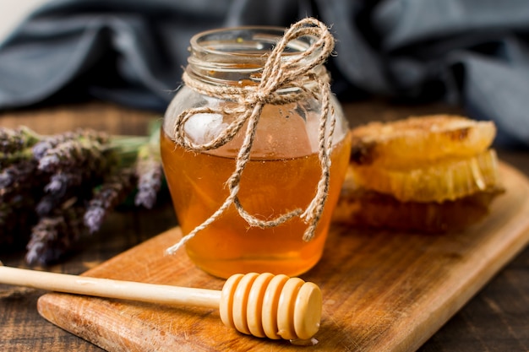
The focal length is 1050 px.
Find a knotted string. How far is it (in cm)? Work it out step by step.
Location: (253, 111)
Edge pixels: (173, 252), (310, 18)
Span in the image = √((310 − 173)² + (252 − 18)²) = 271 px
Actual span ≈ 11.6 cm
Depth = focal length × actual span / span in the image = 1050 × 11.6 / 271 = 44.9 cm
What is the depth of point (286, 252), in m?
0.49
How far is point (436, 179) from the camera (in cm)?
53.0
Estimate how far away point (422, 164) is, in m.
0.54
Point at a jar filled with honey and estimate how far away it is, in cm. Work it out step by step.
Location: (254, 148)
Edge pixels: (249, 270), (262, 27)
Span in the image = √((262 − 249)² + (270 − 27)²) = 243 px
Actual span ≈ 10.9 cm
Depth = focal length × actual span / span in the image = 1050 × 10.9 / 243 = 47.1 cm
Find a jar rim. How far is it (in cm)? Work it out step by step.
Location: (245, 41)
Edge pixels: (189, 41), (314, 38)
Span in the image = √((314 − 189)² + (41 − 38)²) = 125 px
Actual span ≈ 6.0 cm
Depth = focal length × actual span / span in the image = 1050 × 6.0 / 125 = 50.4 cm
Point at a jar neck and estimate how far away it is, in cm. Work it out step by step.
Location: (238, 54)
Edge pixels: (188, 61), (314, 39)
Span in the image = √((314 − 188)² + (61 − 39)²) = 128 px
Actual span ≈ 5.8 cm
Depth = focal length × actual span / span in the image = 1050 × 5.8 / 128 = 47.6 cm
